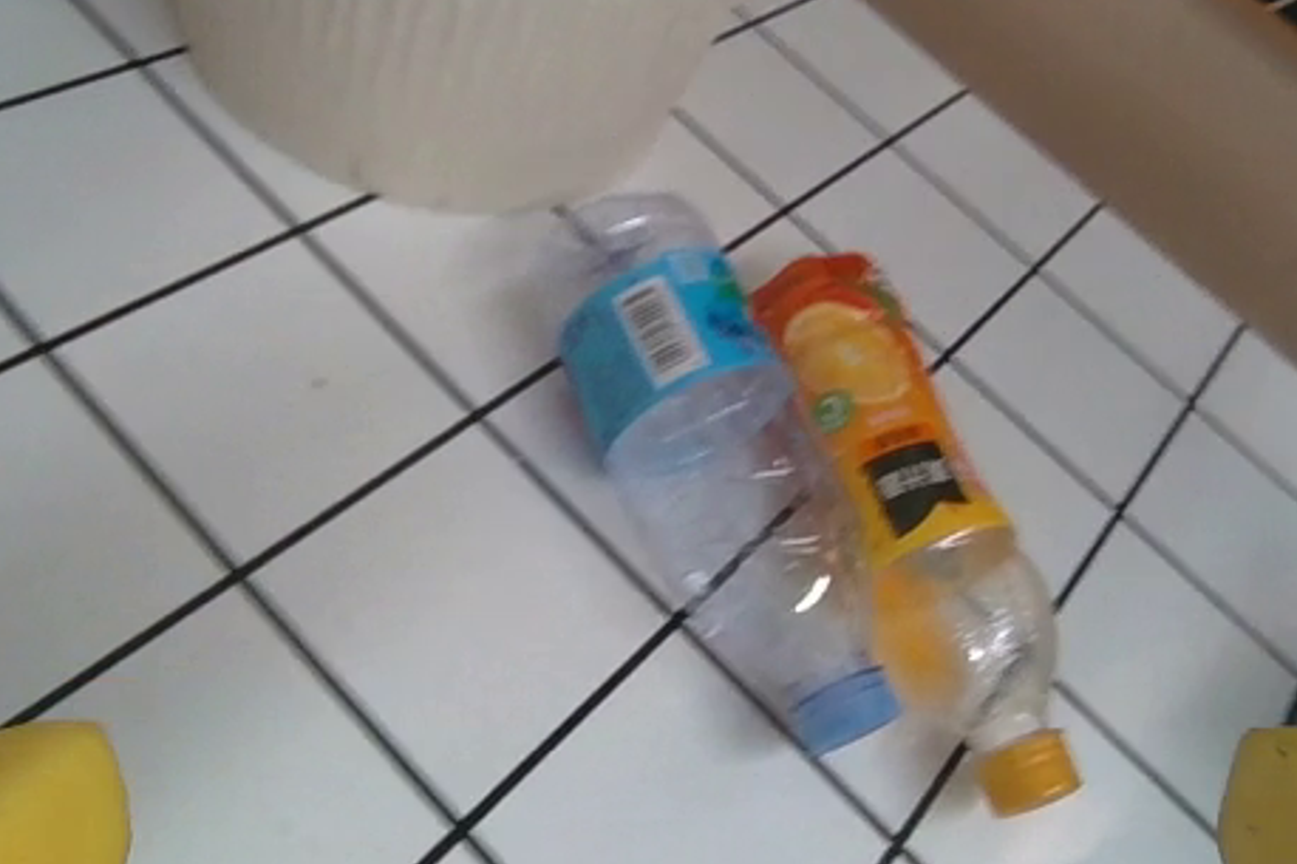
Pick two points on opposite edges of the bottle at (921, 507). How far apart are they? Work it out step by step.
Physical size ≈ 19.9 cm
Opposite edges: (835, 259), (1025, 807)
Size in the image = √((1025 − 835)² + (807 − 259)²) = 580 px
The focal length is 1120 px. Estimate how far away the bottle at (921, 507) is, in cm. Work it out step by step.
Distance from the camera = focal length × physical size / size in the image = 1120 × 19.9 / 580 = 38.4 cm
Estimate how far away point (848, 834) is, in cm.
35.5
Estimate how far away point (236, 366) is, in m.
0.38
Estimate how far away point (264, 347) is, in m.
0.38
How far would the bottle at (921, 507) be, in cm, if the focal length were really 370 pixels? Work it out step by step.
Distance from the camera = focal length × physical size / size in the image = 370 × 19.9 / 580 = 12.7 cm
